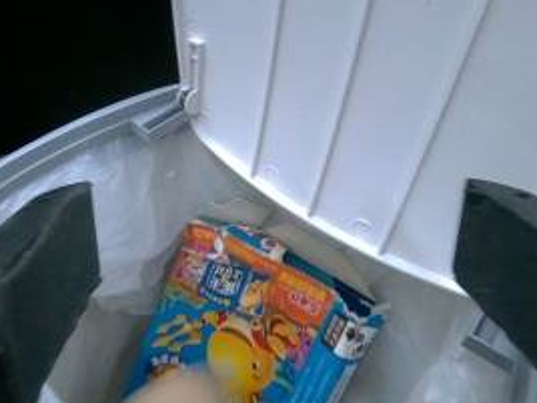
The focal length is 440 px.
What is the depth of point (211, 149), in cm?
20.9
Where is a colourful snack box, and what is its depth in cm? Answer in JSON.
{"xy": [265, 315], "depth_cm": 23.4}
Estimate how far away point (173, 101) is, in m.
0.212
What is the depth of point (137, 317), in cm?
25.4
